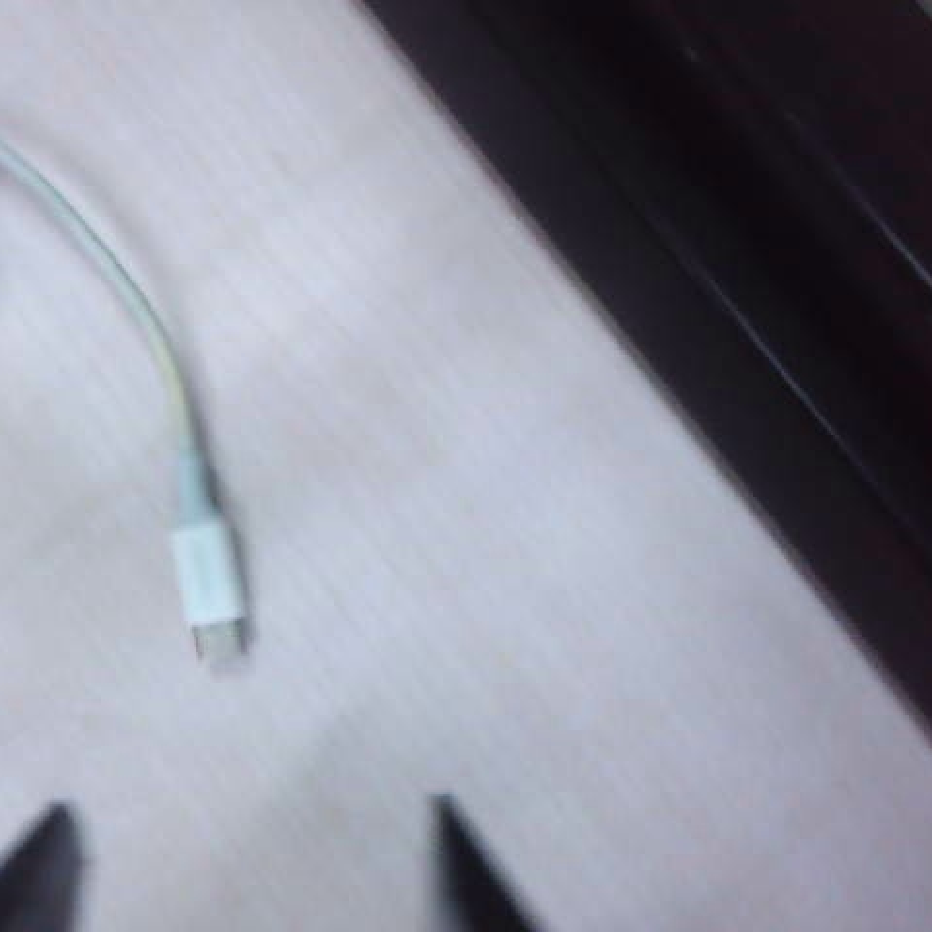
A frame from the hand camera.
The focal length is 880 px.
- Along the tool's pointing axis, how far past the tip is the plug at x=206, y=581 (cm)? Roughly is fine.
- 6cm
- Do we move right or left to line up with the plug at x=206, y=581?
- Left
